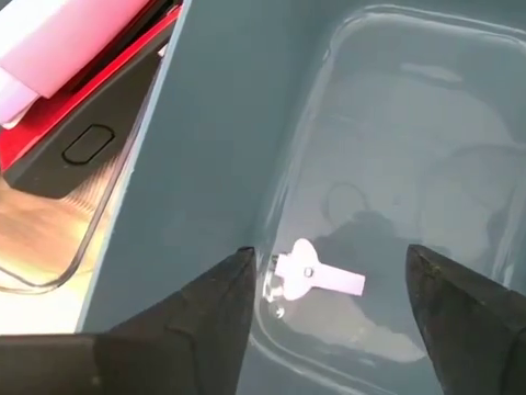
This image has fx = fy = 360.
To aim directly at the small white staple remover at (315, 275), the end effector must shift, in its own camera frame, down.
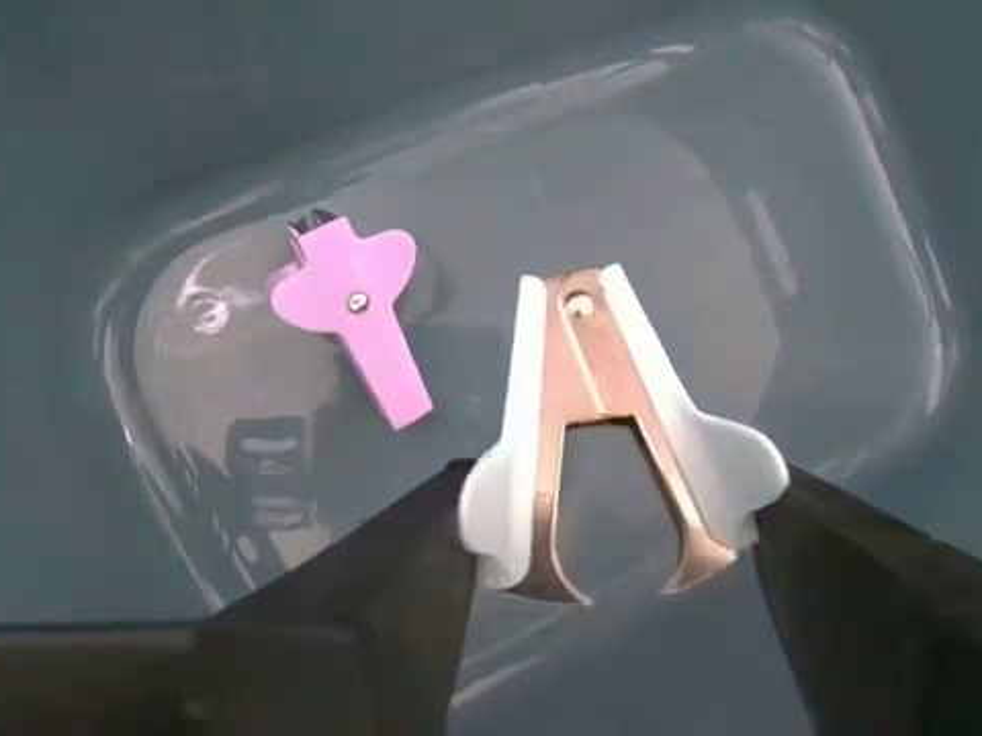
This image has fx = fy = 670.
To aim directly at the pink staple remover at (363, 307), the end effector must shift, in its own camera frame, up.
